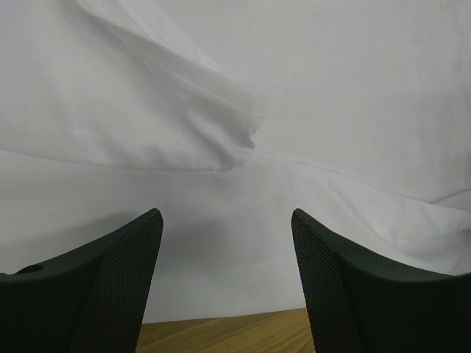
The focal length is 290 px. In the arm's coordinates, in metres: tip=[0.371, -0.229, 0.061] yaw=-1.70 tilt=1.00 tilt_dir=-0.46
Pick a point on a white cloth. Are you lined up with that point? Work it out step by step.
White cloth: at (363, 82)
Where the gripper would land if lowered vertically: (199, 211)
Offset right in the image ≈ 0.149 m
Offset up in the image ≈ 0.108 m
Image right, in the arm's axes = (cos(yaw), sin(yaw)) = (cos(-1.70), sin(-1.70)) = (-0.129, -0.992)
Image up, in the arm's axes = (-sin(yaw), cos(yaw)) = (0.992, -0.129)
Move = offset right × image right + offset up × image up = 0.149 × (-0.129, -0.992) + 0.108 × (0.992, -0.129) = (0.088, -0.162) m
Goal = tip + move = (0.371, -0.229) + (0.088, -0.162) = (0.459, -0.391) m
Distance to move = √(0.088² + (-0.162)²) = 0.184 m
Lined up (within 0.02 m)? 0.184 ≥ 0.02, so no
